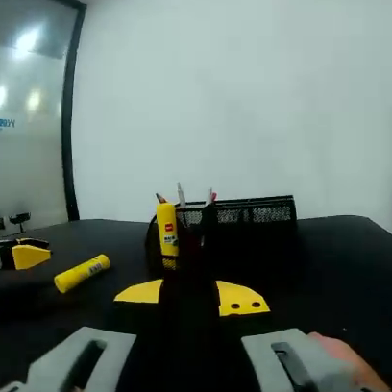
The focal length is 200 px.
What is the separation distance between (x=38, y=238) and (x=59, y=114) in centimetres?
71.5

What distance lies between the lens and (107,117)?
2.585ft

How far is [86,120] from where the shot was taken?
859mm

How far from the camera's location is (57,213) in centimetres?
89.3

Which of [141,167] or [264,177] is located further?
[141,167]

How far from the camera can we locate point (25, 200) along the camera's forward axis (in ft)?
2.381

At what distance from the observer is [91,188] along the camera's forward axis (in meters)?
0.888

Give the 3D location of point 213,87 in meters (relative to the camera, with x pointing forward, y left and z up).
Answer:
(0.579, -0.057, 0.342)

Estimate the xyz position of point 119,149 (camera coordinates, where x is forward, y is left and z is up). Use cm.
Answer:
(77.4, 31.1, 18.9)

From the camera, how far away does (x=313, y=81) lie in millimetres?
444

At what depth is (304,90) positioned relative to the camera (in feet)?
1.522

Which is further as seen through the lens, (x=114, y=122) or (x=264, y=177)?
(x=114, y=122)

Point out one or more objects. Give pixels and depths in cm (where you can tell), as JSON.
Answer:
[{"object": "yellow glue stick", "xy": [166, 233], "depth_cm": 31.0}, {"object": "black mesh holder", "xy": [238, 218]}, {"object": "black table", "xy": [349, 276], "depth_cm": 19.8}]

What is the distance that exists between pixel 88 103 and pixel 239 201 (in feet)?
2.986

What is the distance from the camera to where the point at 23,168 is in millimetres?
714

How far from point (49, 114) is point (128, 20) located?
0.645 metres

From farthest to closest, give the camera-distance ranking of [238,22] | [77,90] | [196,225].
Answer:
[77,90], [238,22], [196,225]

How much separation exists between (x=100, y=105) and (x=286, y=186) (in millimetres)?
847
